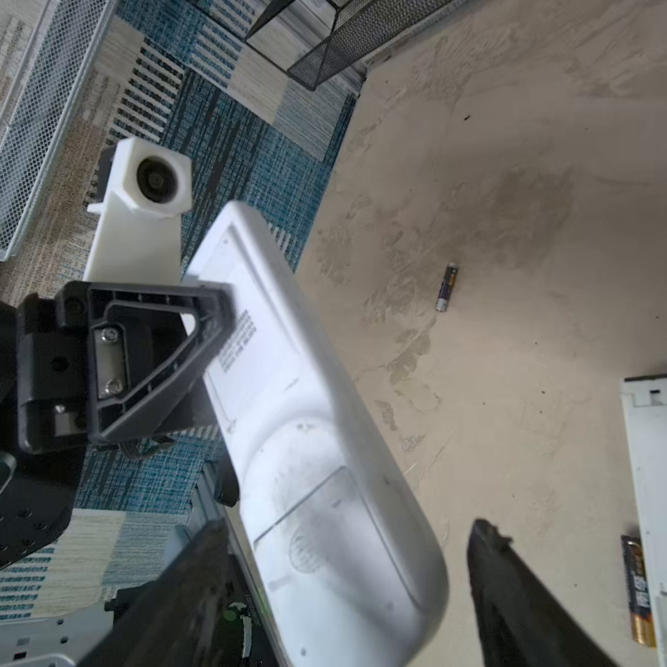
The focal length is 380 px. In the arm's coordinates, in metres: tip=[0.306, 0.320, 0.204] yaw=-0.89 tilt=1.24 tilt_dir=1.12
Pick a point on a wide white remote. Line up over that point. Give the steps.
Wide white remote: pixel (309, 432)
Where the gripper would land: (349, 543)
Gap right in the image ≈ -0.005 m
Gap up in the image ≈ 0.026 m
Image right, in the arm's axes = (cos(yaw), sin(yaw)) = (cos(-0.89), sin(-0.89)) = (0.629, -0.777)
Image up, in the arm's axes = (-sin(yaw), cos(yaw)) = (0.777, 0.629)
Move = gap right × image right + gap up × image up = -0.005 × (0.629, -0.777) + 0.026 × (0.777, 0.629) = (0.017, 0.020) m
Goal = tip + move = (0.306, 0.320) + (0.017, 0.020) = (0.323, 0.340) m
Distance to move = √(0.017² + 0.020²) = 0.026 m
Lined up already (within 0.02 m)? 0.026 ≥ 0.02, so no
